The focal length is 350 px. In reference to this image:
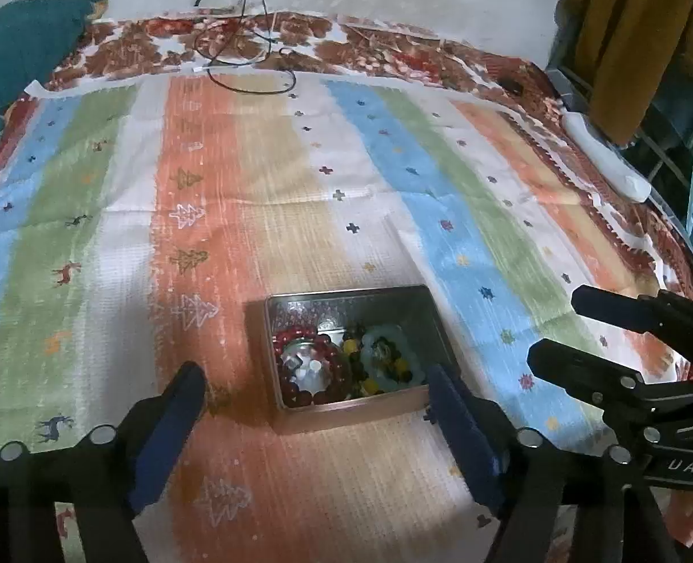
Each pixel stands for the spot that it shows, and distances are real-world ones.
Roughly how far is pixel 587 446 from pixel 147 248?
1.765ft

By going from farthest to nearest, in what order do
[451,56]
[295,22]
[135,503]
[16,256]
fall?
[451,56], [295,22], [16,256], [135,503]

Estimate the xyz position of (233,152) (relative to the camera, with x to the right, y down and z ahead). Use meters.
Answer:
(-0.157, -0.181, 0.451)

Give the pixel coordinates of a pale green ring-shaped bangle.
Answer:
[387, 360]

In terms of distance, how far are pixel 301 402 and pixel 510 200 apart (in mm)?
502

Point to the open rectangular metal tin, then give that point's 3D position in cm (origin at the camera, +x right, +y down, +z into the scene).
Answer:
(350, 411), at (0.4, 9.2, 23.6)

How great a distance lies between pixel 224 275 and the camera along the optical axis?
32.8cm

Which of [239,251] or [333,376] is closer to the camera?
[333,376]

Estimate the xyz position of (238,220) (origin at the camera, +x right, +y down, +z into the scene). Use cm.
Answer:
(-12.1, -6.9, 37.9)

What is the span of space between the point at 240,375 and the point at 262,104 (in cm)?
48.1

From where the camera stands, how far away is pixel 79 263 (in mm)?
286

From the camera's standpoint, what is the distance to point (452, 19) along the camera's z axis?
3.015 ft

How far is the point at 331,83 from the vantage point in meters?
0.67

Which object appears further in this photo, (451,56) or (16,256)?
(451,56)

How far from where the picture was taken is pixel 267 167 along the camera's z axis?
1.477 ft

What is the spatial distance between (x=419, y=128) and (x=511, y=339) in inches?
17.76

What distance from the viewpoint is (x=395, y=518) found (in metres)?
0.23

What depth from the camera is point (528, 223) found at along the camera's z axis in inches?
21.08

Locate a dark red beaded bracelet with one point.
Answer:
(310, 368)

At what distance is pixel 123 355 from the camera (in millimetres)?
248
